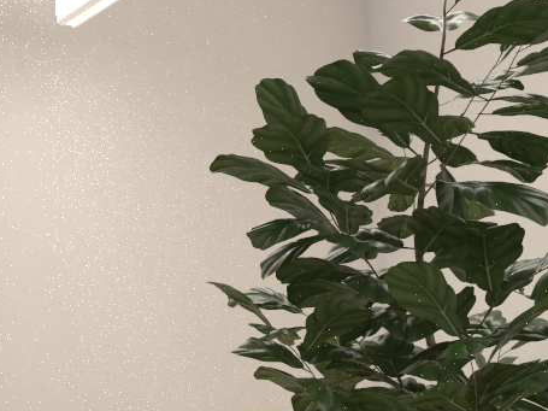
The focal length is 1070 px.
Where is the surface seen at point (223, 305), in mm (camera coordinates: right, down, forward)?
(-178, 352, 3760)

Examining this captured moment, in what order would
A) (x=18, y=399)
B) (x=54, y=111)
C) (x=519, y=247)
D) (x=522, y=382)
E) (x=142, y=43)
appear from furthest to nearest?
(x=142, y=43) > (x=54, y=111) > (x=18, y=399) > (x=519, y=247) > (x=522, y=382)

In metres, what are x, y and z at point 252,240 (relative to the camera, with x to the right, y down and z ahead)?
(-0.02, 0.04, 1.13)

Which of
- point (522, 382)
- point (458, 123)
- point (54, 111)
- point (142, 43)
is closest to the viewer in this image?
point (522, 382)

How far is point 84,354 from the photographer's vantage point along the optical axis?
133 inches

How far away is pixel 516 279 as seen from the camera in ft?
3.83

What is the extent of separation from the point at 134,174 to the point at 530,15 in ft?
8.50

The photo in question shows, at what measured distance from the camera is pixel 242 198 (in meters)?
3.90

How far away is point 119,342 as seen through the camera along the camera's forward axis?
3.46 meters

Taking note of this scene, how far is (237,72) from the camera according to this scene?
13.1 feet

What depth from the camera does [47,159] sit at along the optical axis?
341cm

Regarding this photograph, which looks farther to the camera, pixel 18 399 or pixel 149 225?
pixel 149 225

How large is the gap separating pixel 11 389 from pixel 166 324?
0.62 metres

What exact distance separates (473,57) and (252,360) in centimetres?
136

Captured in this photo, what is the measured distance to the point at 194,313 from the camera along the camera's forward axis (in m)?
3.68

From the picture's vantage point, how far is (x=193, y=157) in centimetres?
379

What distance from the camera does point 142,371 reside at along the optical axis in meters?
3.50

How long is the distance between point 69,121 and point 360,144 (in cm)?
228

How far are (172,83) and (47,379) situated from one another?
45.3 inches

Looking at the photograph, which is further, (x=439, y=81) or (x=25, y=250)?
(x=25, y=250)

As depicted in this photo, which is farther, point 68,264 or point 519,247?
point 68,264

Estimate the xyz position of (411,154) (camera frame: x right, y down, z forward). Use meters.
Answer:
(0.52, -0.19, 4.22)

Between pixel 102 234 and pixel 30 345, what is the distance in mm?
458
